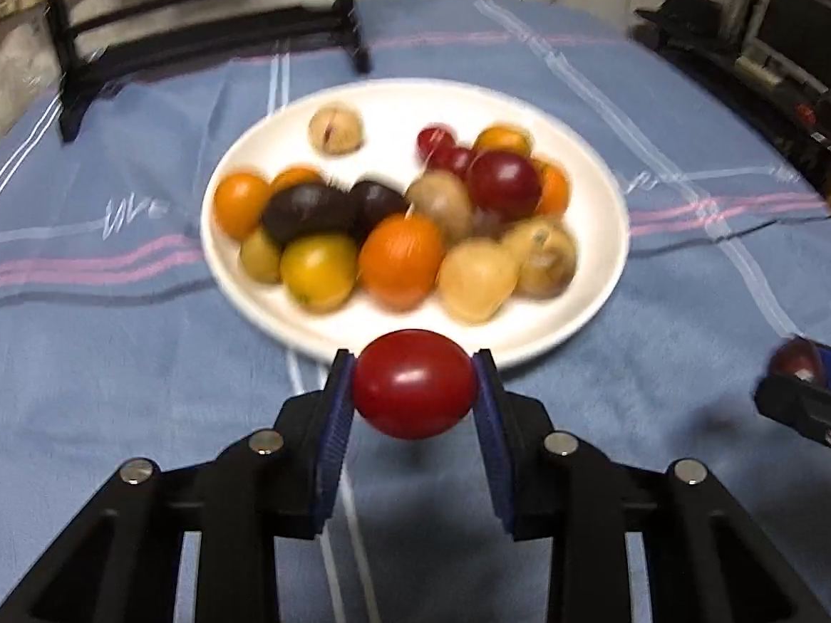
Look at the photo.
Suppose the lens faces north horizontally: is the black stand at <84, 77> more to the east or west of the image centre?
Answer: west
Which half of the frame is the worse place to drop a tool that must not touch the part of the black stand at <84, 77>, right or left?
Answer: left
